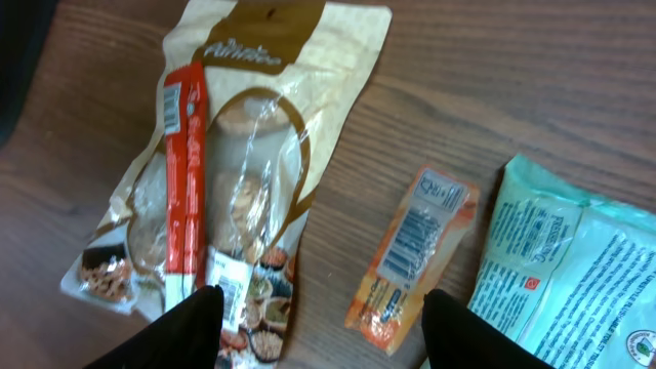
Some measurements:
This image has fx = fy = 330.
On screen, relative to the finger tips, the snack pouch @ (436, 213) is higher.
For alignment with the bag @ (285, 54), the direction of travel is left.
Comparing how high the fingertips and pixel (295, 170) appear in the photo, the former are lower.
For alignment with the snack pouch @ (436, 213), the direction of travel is right.
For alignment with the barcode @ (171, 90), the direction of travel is left.
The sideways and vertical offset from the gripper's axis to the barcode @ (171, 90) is 0.097 m to the left and 0.038 m up.
